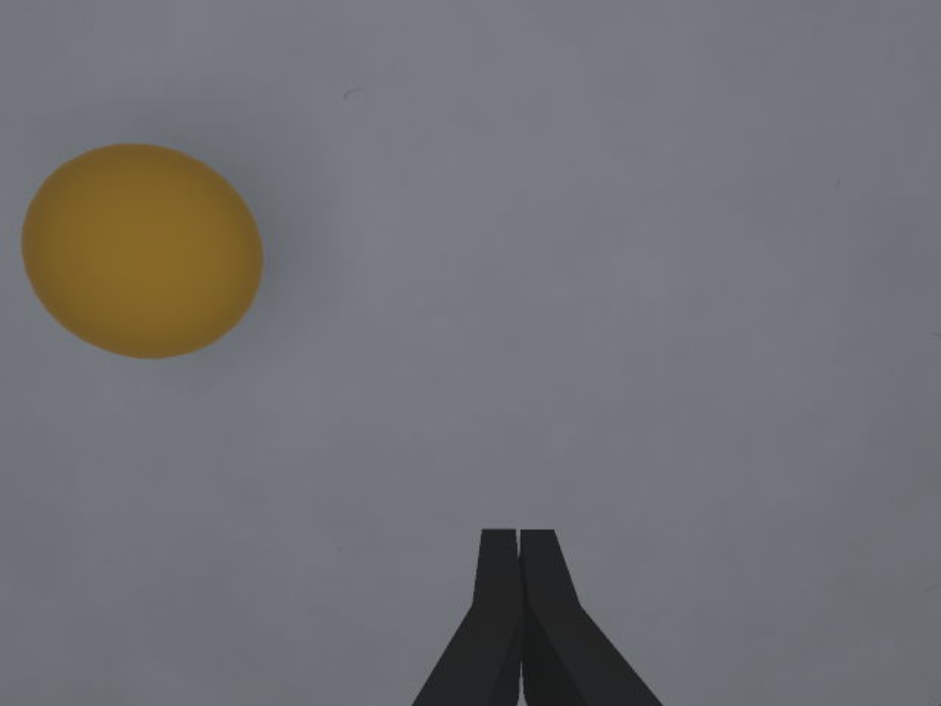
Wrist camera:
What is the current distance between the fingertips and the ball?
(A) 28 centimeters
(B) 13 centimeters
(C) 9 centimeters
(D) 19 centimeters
B
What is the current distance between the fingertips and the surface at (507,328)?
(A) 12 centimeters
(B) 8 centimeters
A
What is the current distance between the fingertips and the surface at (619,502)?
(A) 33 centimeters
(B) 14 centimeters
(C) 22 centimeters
B
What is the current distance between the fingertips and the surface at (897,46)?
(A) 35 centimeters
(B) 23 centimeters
B
